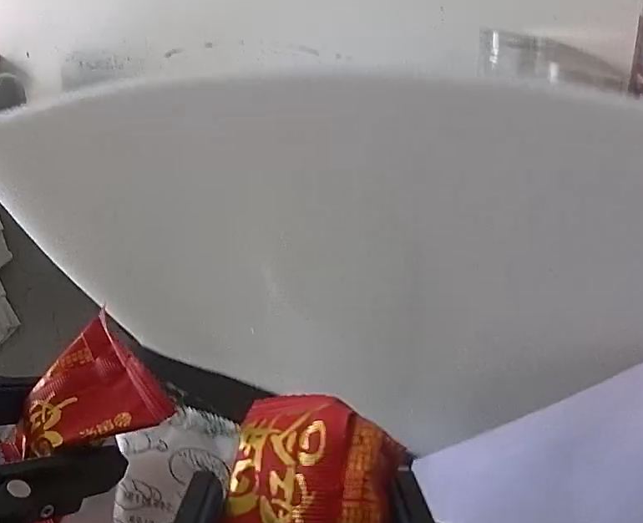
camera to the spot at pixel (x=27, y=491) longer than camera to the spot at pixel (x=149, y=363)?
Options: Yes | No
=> No
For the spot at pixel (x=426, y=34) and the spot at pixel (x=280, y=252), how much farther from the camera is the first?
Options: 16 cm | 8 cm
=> 16 cm
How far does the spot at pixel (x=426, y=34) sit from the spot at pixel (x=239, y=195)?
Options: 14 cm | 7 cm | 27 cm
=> 27 cm
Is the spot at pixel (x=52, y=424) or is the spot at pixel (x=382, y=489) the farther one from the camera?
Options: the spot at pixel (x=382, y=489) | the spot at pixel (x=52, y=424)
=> the spot at pixel (x=52, y=424)
